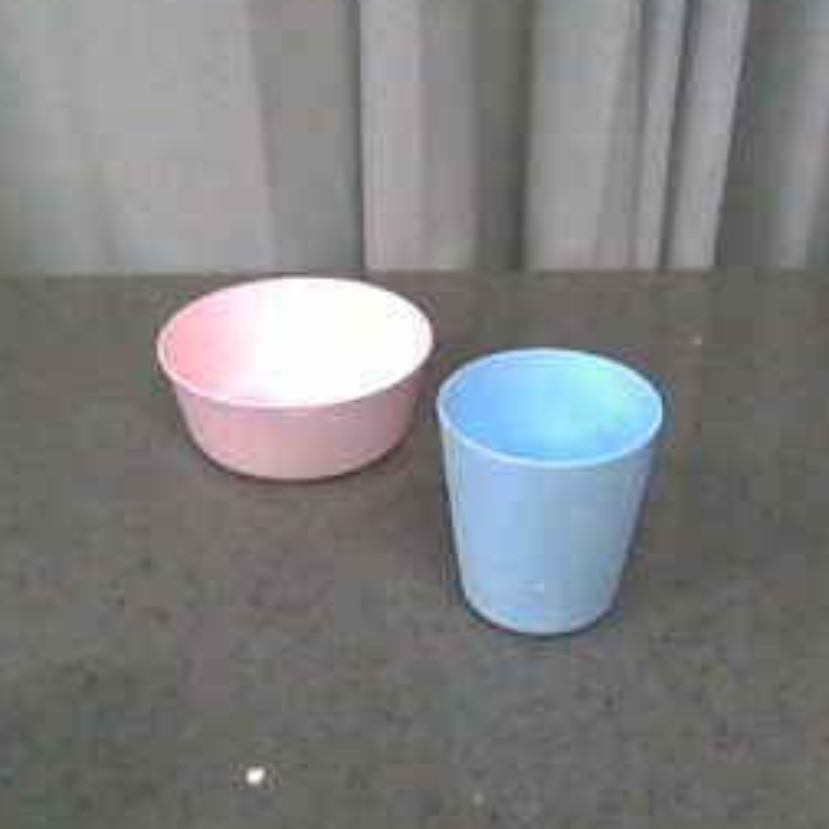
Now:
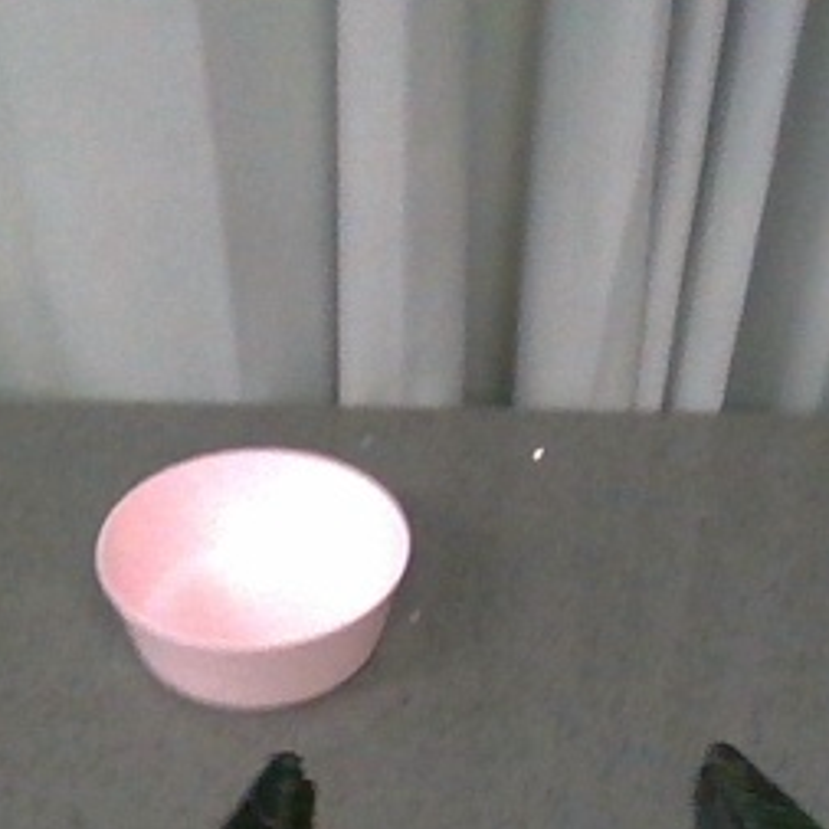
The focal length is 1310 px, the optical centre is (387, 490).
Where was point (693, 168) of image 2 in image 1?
[678, 25]
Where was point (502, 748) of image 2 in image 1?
hidden
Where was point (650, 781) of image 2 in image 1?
[653, 525]
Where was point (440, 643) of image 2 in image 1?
hidden
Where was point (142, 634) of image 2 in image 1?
[199, 412]
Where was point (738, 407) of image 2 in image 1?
[732, 266]
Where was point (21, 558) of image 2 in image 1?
[85, 386]
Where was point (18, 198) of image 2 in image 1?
[75, 81]
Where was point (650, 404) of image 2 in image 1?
[650, 262]
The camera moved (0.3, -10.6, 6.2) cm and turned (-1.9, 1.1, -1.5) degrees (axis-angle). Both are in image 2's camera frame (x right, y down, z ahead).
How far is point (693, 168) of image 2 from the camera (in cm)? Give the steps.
Same point in image 1: (678, 25)
Lens distortion: small
With the camera's turn undone = (678, 25) rotated by (1.9, -1.1, 1.5) degrees = (668, -15)
Parallax in y = -15 - 168 = -183 px
Pixels from centre = -15 - 490 = -505 px
Depth = (focal length * move down - pixels from centre * move ahead) / parallax = (1310 * (-10.6) - (-505) * 6.2) / (-183) = (-13886 - (-3131)) / (-183) = -10755 / (-183) = 58.8 cm
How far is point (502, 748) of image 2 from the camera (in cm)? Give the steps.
Same point in image 1: hidden, so can't triangulate
Estimated depth ~ 48.2 cm
